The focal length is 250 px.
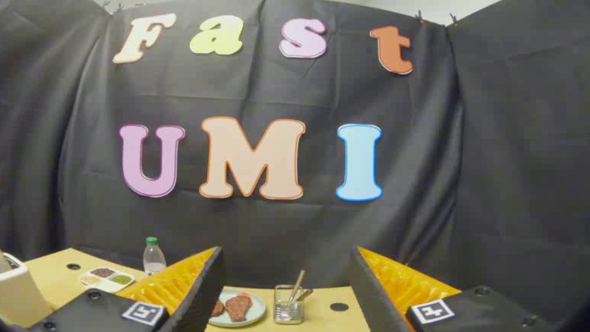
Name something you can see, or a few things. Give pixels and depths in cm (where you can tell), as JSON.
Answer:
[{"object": "pale plate", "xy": [250, 317], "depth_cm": 53.0}, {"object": "white toaster", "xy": [4, 288]}, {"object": "green-capped bottle", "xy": [153, 257], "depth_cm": 55.0}]

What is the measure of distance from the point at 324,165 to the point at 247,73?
0.485 m

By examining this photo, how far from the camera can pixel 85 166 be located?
0.790 meters

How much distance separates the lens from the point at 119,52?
0.828 m

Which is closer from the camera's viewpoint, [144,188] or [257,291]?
[257,291]

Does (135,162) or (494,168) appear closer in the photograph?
(494,168)

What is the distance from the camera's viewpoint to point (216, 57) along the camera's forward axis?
860 mm

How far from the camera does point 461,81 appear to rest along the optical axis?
86.4 centimetres

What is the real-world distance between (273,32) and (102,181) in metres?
0.998

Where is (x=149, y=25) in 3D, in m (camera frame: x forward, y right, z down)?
(0.846, -0.694, -0.754)

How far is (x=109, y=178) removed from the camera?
803 millimetres

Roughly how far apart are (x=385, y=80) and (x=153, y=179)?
0.994 meters

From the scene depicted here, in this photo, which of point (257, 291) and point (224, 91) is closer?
point (257, 291)

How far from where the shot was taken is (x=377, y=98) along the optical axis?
2.899 feet

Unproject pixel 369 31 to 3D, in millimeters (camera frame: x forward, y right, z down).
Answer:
(900, 327, -665)

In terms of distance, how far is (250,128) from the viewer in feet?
2.803

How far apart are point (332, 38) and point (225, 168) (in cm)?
72.7

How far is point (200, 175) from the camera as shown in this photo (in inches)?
32.86
